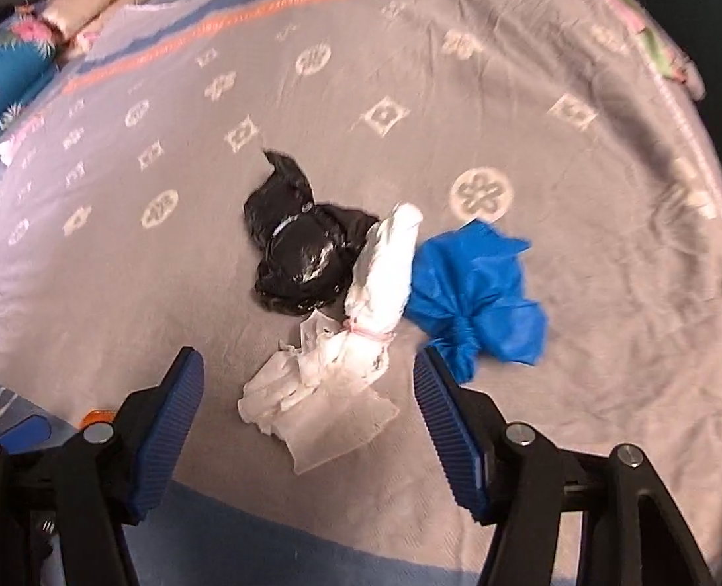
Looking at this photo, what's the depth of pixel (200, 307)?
Approximately 0.277 meters.
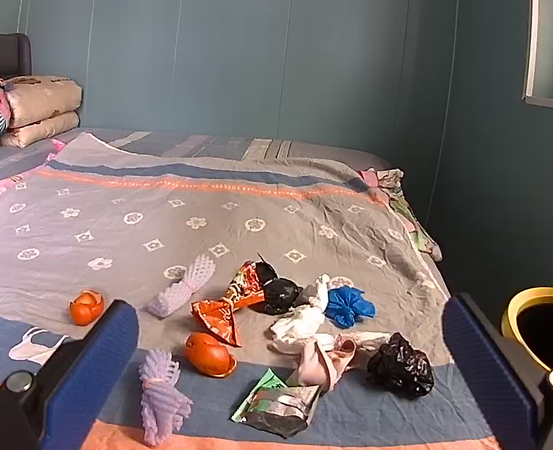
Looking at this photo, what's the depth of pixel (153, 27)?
Approximately 1.826 meters.
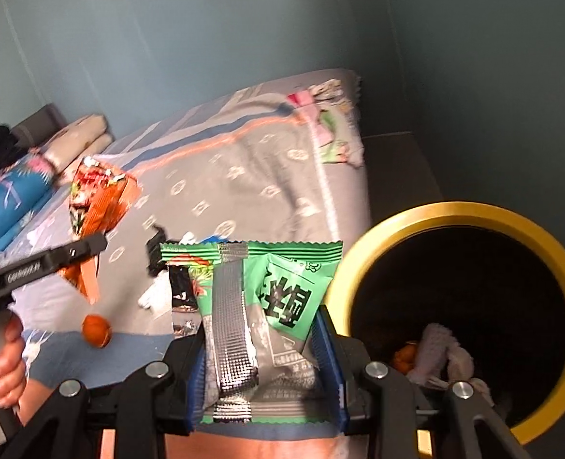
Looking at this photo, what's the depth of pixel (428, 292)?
Approximately 0.348 meters.
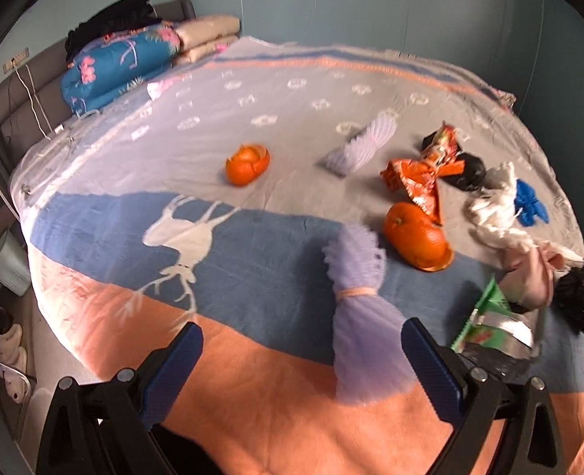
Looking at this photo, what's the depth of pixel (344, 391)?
Approximately 0.123 meters.
